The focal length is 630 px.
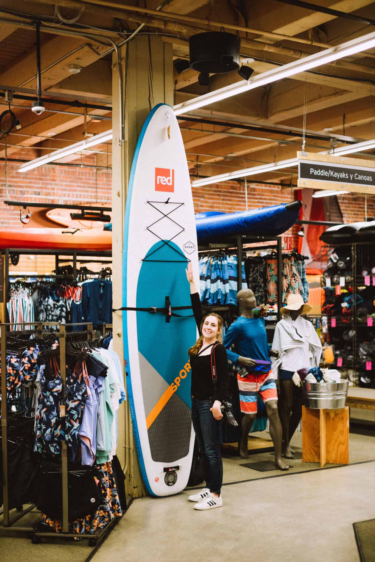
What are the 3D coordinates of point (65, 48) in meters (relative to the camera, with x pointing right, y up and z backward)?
(-1.25, 2.39, -6.43)

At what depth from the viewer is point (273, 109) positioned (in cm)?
880

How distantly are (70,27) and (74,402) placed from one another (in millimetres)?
3523

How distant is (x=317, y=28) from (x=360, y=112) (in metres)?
2.70

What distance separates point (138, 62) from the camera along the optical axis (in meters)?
5.35

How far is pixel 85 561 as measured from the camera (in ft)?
12.3

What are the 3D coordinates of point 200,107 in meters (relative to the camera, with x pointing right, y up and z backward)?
(0.17, 2.33, -8.42)

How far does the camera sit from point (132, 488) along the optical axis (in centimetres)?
506

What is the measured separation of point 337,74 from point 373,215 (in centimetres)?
881

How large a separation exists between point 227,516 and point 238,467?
1421 millimetres

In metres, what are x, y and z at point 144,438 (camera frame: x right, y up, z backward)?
(-0.34, -1.25, -5.00)

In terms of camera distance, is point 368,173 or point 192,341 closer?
point 192,341

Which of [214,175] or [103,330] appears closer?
[103,330]

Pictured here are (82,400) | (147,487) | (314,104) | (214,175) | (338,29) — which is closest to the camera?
(82,400)

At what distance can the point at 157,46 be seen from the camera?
5480mm

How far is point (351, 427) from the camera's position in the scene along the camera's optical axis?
7918 mm

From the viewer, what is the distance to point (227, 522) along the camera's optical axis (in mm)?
4402

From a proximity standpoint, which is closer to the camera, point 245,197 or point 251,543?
point 251,543

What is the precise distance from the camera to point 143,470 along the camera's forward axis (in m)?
5.00

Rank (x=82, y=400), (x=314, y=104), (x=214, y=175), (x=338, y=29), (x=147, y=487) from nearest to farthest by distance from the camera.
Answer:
(x=82, y=400)
(x=147, y=487)
(x=338, y=29)
(x=314, y=104)
(x=214, y=175)

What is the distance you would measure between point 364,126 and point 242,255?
435 cm

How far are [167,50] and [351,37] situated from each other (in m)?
2.16

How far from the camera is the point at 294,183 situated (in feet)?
46.9
